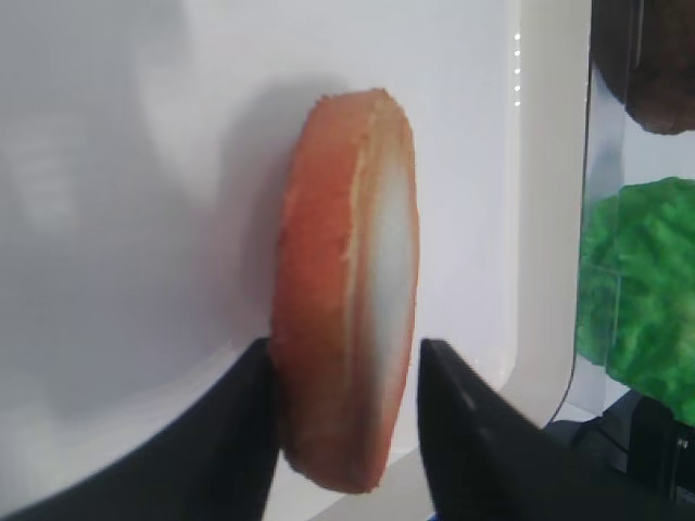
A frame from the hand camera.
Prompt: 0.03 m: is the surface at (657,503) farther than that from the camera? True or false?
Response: True.

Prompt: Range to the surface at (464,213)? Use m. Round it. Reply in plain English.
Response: 0.21 m, roughly.

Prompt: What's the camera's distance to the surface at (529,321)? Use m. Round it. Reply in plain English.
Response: I'd say 0.25 m.

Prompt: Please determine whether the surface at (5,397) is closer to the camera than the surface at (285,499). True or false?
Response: True.

